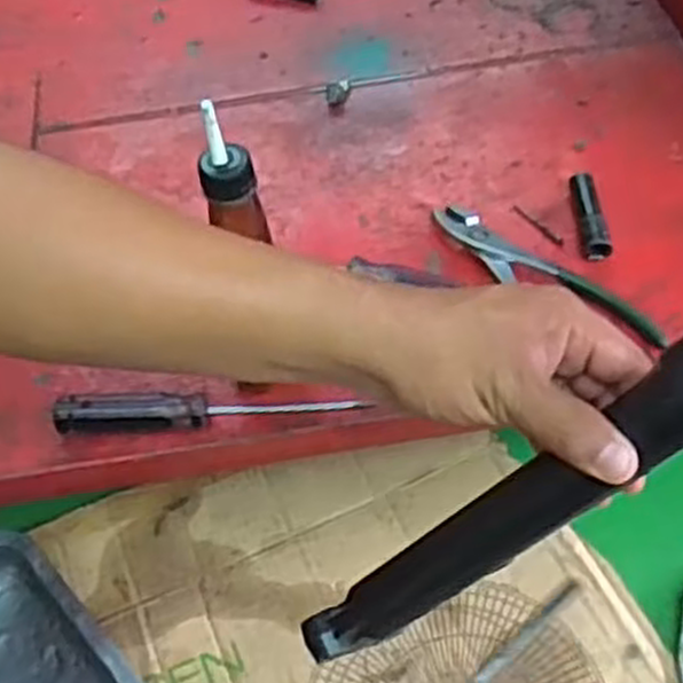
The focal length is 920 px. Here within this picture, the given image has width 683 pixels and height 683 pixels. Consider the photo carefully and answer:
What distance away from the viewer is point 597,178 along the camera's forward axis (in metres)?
0.748

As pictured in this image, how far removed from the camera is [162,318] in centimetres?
41.2

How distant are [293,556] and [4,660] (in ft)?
0.750

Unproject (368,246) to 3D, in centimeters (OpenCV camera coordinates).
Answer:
(2.1, -7.4, 72.0)

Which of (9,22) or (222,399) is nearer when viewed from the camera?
(222,399)

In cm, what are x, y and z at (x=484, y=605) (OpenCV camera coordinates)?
(10.7, 19.8, 68.9)

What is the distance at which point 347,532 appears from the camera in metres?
0.735

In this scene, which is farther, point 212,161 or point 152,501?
point 152,501

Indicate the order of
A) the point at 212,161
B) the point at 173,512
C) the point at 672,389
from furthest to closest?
1. the point at 173,512
2. the point at 212,161
3. the point at 672,389

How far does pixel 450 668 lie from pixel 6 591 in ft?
1.118

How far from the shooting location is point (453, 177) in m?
0.761

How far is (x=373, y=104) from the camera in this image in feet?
2.691

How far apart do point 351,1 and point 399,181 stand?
0.252m

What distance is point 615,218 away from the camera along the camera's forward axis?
0.722m

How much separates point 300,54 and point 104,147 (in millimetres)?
204

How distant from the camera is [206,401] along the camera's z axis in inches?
25.22

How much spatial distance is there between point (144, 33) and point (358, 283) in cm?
59.4

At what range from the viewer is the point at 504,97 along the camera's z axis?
32.11 inches

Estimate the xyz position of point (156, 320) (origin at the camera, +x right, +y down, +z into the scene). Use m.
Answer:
(-0.083, -0.010, 0.412)

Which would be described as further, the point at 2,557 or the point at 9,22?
the point at 9,22

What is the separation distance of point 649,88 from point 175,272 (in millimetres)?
554

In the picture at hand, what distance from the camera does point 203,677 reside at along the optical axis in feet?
2.209

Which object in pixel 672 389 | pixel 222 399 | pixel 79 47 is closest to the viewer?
pixel 672 389
